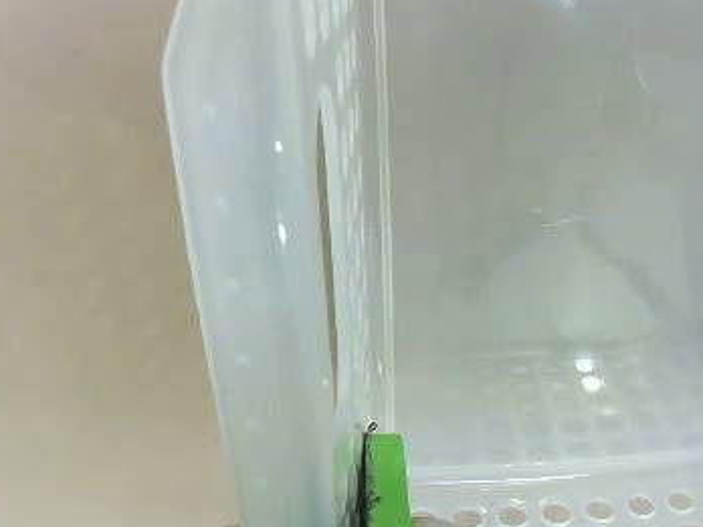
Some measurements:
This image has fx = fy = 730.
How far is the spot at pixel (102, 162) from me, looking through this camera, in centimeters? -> 18.0 cm
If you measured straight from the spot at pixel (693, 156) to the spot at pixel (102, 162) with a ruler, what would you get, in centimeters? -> 14.7 cm
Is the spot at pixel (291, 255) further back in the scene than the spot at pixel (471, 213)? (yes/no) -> no
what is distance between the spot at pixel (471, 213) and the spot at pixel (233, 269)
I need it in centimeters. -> 10.3 cm
